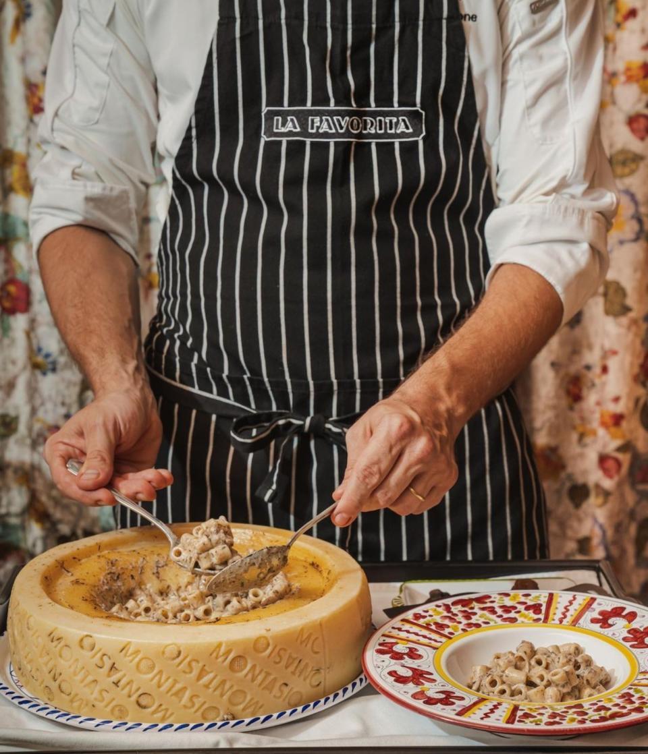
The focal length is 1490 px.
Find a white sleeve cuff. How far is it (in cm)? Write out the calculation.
Pixel: (551, 247)
Edge pixels: (488, 218), (605, 272)
Size in pixels = √((605 − 488)² + (272 − 218)²) = 129 px
True size ≈ 15.4 cm
Depth = focal length × true size / size in pixels = 1490 × 15.4 / 129 = 177.9 cm
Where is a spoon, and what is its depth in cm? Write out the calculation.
Pixel: (147, 516)
Edge pixels: (70, 458), (212, 574)
Size in pixels = √((212 − 70)² + (574 − 458)²) = 183 px
True size ≈ 18.8 cm
Depth = focal length × true size / size in pixels = 1490 × 18.8 / 183 = 153.1 cm
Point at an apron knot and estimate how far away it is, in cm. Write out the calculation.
Pixel: (285, 442)
Edge pixels: (243, 452), (359, 414)
Size in pixels = √((359 − 243)² + (452 − 414)²) = 122 px
True size ≈ 14.5 cm
Depth = focal length × true size / size in pixels = 1490 × 14.5 / 122 = 177.1 cm
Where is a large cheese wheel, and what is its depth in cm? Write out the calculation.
Pixel: (186, 651)
Edge pixels: (11, 645), (367, 632)
Size in pixels = √((367 − 11)² + (645 − 632)²) = 356 px
True size ≈ 30.9 cm
Depth = focal length × true size / size in pixels = 1490 × 30.9 / 356 = 129.3 cm
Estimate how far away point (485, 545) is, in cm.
181.8
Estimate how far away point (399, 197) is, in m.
1.785
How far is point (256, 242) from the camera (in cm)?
179.7
